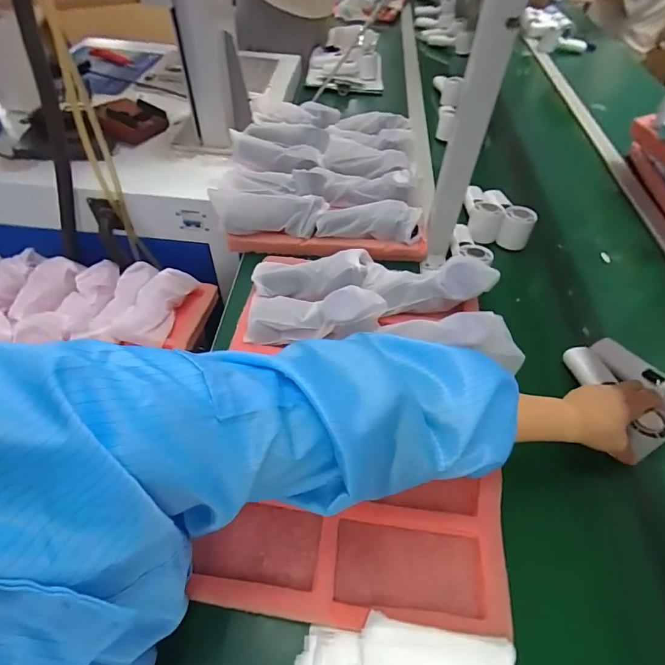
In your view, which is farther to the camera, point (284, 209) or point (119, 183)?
point (119, 183)

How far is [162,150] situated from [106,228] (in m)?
0.195

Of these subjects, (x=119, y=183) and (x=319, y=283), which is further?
(x=119, y=183)

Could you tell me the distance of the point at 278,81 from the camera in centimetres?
110.3

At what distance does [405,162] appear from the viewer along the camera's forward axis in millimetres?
768

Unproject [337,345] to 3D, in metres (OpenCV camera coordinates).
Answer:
(0.004, 0.012, 0.336)

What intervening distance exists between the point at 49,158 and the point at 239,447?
0.829 metres

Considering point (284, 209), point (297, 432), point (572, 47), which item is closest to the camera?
point (297, 432)

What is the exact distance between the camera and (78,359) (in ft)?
0.604

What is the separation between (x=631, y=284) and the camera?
2.394 ft

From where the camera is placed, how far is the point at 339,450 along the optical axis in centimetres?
26.8

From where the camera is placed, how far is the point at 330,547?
0.386 m

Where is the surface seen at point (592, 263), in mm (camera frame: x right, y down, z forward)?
(478, -124, 758)

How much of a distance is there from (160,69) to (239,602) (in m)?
1.187

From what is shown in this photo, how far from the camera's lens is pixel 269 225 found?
658 millimetres

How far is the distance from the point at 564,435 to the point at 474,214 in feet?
1.468

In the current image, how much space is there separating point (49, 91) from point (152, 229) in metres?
0.250

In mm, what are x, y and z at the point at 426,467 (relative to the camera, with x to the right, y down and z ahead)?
(79, 115, 337)

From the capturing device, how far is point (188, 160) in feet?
2.713

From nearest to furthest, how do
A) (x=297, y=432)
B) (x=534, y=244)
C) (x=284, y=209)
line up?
(x=297, y=432) < (x=284, y=209) < (x=534, y=244)

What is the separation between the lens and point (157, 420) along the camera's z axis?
8.01 inches

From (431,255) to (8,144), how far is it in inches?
32.60

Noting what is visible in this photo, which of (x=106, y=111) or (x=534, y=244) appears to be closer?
(x=534, y=244)
